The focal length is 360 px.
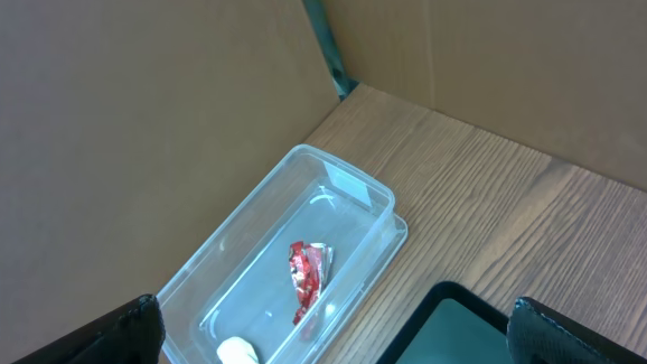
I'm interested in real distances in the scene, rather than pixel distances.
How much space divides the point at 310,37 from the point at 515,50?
32.3 cm

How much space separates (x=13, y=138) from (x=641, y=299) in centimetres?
69.7

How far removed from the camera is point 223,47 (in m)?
0.506

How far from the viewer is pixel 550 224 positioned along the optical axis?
0.470 metres

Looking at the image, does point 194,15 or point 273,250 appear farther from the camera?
point 273,250

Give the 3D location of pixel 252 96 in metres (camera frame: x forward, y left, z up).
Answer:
(0.578, 0.112, 0.135)

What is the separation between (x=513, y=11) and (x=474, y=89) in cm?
14.5

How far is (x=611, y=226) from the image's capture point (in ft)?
1.456

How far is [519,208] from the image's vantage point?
1.622ft

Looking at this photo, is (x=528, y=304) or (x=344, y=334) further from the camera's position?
(x=344, y=334)

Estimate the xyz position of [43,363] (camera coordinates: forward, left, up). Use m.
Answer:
(0.062, 0.047, -0.030)

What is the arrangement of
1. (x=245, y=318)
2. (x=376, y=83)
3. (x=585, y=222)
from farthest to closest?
(x=376, y=83), (x=245, y=318), (x=585, y=222)

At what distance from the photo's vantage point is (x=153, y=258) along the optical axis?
1.879 feet

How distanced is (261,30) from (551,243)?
49.7 centimetres

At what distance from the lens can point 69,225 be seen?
0.457 metres

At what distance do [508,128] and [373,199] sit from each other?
0.238m

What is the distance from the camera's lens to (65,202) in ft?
1.447

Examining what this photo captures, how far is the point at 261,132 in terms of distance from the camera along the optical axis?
24.57 inches

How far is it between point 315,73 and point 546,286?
0.486 m

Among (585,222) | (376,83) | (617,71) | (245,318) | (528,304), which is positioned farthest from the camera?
(376,83)

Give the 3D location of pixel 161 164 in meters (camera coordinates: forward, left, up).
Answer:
(0.514, 0.226, 0.025)

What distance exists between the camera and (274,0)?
53.3cm
